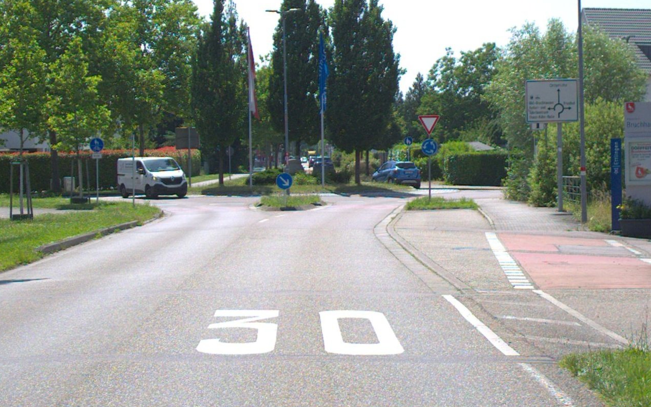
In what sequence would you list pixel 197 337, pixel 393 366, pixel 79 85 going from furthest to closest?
pixel 79 85 → pixel 197 337 → pixel 393 366

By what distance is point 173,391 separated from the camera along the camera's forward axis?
1129 cm

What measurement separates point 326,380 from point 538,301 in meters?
7.19

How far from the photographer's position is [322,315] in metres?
16.8

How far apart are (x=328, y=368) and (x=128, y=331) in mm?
2977

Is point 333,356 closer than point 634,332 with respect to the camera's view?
Yes

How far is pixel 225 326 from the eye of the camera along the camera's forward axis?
1569 cm

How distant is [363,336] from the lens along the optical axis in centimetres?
1498

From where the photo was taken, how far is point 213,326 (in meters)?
15.7

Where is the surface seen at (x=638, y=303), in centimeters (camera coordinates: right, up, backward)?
(330, -105, -1853)

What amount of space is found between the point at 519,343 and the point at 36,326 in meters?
4.44

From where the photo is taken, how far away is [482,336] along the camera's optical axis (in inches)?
590

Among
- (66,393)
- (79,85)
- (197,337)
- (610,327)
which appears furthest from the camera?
(79,85)

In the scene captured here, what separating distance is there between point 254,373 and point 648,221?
30711mm

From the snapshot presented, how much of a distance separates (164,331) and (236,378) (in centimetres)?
319

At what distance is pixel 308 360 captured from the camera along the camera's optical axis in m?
13.2

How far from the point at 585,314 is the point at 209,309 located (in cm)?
371

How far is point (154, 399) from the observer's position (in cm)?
1094

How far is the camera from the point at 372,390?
1146 cm

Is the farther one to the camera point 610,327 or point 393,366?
point 610,327

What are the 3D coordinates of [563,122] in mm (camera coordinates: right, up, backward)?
(7930, 2675, -58403)

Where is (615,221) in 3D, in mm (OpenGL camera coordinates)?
(7216, -443, -43689)

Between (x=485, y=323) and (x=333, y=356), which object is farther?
(x=485, y=323)
